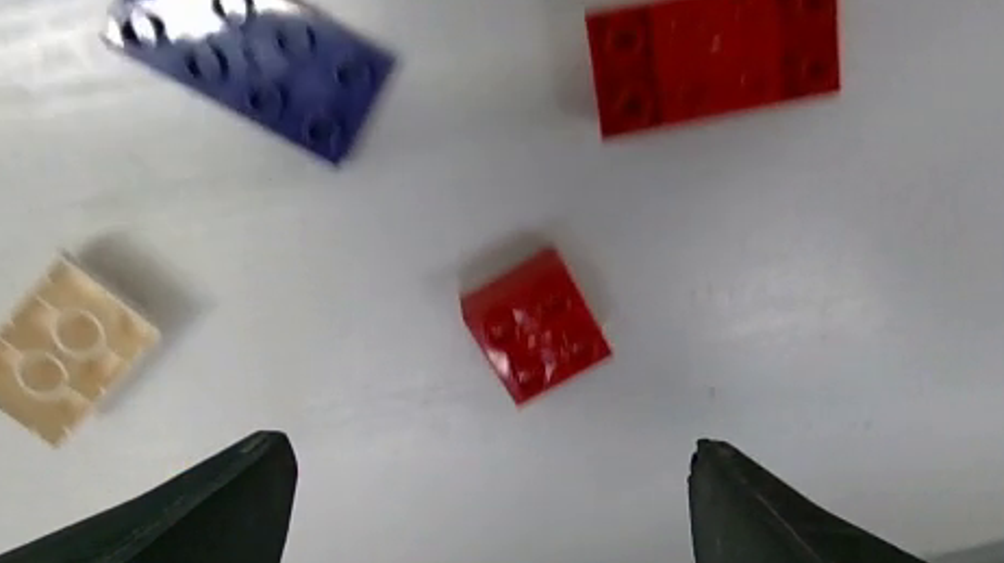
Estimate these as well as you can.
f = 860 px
In the wrist camera's frame, what's the left/right, up/down and forward/back translation from the purple-blue brick @ 194,14 to the tan lego @ 72,340? Measure in centimeters. Positive means right and down and forward.
=> [-3.6, +7.9, +1.4]
Is the tan lego @ 72,340 narrow enough to fit between gripper fingers that open to 1.2 cm?
=> Nope.
